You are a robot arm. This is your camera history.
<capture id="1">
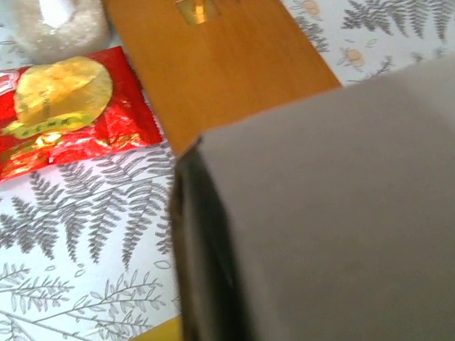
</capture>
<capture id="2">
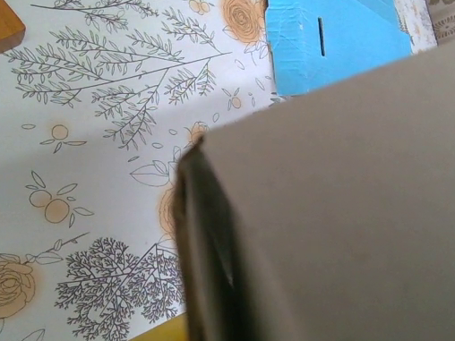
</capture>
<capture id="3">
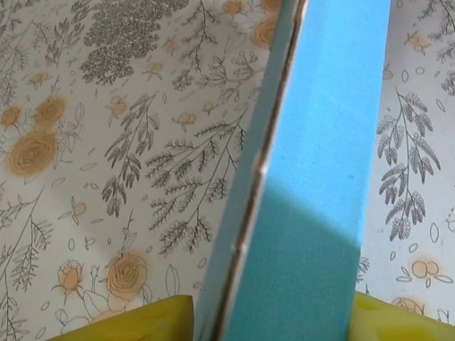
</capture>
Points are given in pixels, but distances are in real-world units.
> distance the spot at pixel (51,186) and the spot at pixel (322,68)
Straight line: 9 in.
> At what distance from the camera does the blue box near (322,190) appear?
3 in, roughly.
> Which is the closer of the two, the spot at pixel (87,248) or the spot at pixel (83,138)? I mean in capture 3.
The closer one is the spot at pixel (87,248).
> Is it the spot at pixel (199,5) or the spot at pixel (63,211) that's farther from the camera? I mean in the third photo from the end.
Probably the spot at pixel (199,5).
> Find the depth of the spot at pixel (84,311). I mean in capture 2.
Its depth is about 7 in.
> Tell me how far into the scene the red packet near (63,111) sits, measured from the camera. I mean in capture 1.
Close to 9 in.
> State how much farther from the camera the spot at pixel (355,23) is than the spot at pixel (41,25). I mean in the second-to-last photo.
About 7 in further away.
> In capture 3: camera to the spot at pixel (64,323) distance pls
About 8 in.
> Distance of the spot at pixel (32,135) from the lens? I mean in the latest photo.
Maybe 12 in.
